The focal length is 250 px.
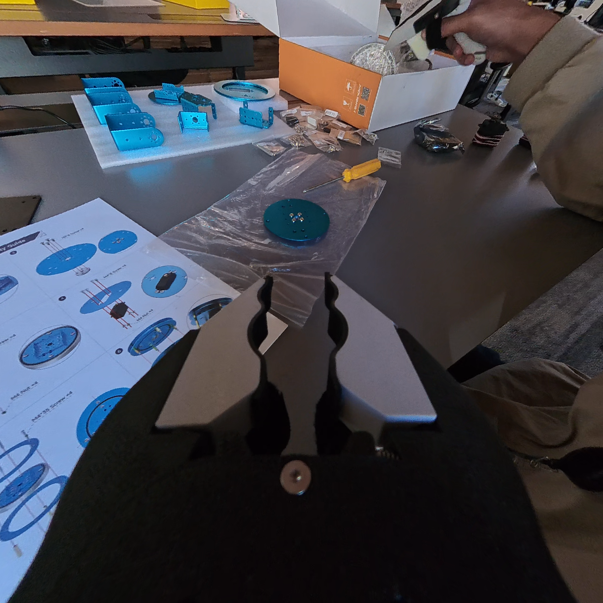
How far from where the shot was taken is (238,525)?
43mm

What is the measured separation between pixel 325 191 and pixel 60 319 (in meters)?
0.32

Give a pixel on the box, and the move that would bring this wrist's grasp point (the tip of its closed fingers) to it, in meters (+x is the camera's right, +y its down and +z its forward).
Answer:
(326, 81), offset (0.049, -0.419, 0.346)

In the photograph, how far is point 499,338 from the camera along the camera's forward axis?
1.15m

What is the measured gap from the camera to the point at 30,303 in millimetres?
213

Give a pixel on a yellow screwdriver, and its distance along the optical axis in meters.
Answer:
(360, 169), 0.374 meters

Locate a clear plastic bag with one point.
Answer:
(261, 248)

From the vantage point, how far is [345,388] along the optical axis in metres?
0.07

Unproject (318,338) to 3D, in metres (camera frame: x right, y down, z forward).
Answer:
(0.015, 0.032, 0.218)

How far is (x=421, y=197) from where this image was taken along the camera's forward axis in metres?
0.37

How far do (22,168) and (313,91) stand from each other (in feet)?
1.69

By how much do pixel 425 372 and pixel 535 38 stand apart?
21.01 inches

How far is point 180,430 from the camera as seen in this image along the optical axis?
6.2cm

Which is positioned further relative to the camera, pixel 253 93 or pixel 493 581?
pixel 253 93

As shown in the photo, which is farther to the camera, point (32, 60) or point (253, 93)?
point (32, 60)

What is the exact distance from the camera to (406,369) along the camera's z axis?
7.8 cm

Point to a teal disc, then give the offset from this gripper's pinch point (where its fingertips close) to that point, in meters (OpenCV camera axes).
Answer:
(296, 222), offset (-0.007, -0.080, 0.150)

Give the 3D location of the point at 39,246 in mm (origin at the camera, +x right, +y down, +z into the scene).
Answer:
(-260, -55, 251)

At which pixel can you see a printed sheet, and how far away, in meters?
[65, 293], 0.221 meters

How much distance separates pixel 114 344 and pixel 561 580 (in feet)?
0.81

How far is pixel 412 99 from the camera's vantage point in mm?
506

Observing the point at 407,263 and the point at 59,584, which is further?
the point at 407,263
